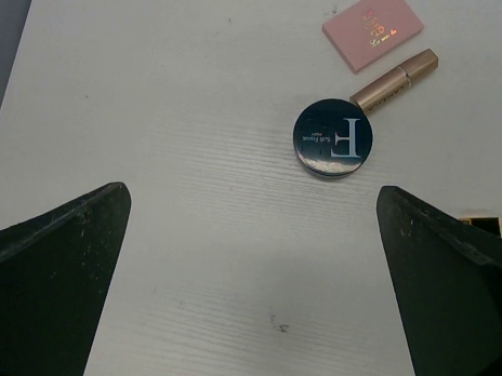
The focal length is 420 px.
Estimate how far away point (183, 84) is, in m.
0.376
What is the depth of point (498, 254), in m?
0.084
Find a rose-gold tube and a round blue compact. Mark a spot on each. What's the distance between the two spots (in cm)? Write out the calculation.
Rose-gold tube: pixel (394, 80), depth ≈ 34.8 cm
Round blue compact: pixel (332, 138), depth ≈ 33.4 cm
Offset across the image ≈ 7.2 cm
Depth offset = 34.8 - 33.4 = 1.4 cm
Straight-line distance = √(offset across the image² + depth offset²) = √(7.2² + 1.4²) = 7.3 cm
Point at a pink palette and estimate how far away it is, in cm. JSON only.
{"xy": [373, 26], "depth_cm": 36.9}
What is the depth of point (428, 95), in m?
0.361
